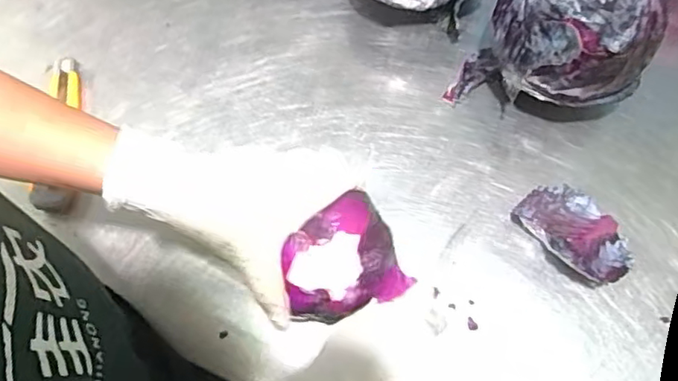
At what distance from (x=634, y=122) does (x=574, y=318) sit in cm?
20.7

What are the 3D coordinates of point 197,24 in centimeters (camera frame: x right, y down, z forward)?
(-14.8, -17.3, 61.7)

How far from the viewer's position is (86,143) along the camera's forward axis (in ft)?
1.189

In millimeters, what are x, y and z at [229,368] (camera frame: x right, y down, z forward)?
(-90, 147, 488)

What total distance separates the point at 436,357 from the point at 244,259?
7.55 inches

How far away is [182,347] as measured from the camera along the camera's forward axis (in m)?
0.494

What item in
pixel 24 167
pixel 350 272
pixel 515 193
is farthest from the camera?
pixel 515 193

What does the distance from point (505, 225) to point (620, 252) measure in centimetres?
9.7

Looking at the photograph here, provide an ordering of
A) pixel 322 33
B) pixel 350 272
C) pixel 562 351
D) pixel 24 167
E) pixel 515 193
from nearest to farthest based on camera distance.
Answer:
pixel 24 167
pixel 350 272
pixel 562 351
pixel 515 193
pixel 322 33

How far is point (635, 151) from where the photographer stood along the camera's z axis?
55.5cm

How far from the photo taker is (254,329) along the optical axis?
0.497 meters

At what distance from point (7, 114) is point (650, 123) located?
0.540 m

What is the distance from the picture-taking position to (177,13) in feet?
2.038

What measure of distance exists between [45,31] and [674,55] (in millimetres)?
641

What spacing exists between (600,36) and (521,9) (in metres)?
0.067

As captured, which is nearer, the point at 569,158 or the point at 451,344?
the point at 451,344

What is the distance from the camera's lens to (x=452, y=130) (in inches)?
22.31

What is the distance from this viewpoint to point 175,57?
603 mm

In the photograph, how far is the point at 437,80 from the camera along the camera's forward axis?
0.588 metres

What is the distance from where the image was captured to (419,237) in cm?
52.6

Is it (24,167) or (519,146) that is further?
(519,146)

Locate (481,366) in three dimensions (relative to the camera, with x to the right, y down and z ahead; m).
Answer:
(0.116, 0.143, 0.482)
